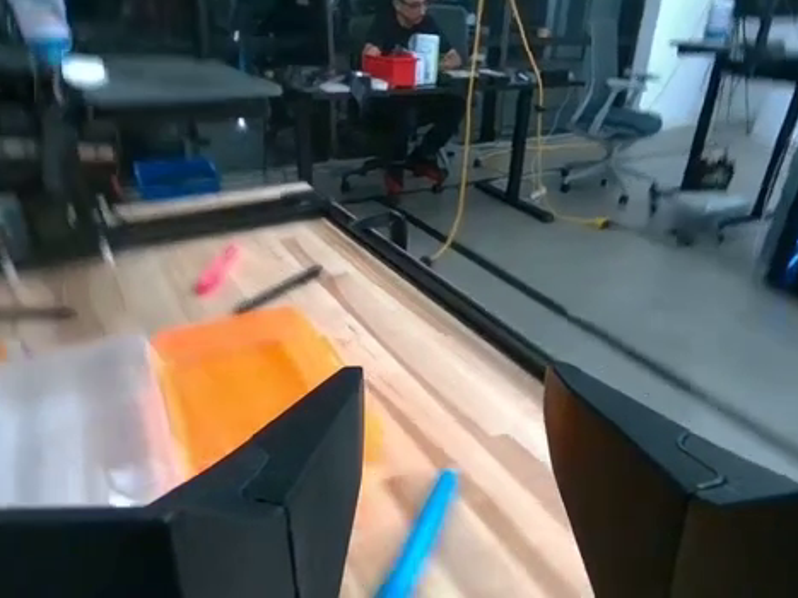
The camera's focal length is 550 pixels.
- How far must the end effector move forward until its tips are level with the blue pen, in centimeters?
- 16.0 centimetres more.
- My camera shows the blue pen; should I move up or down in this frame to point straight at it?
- Down, in the camera frame.
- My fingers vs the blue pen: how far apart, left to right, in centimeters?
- It's 0.2 centimetres left.
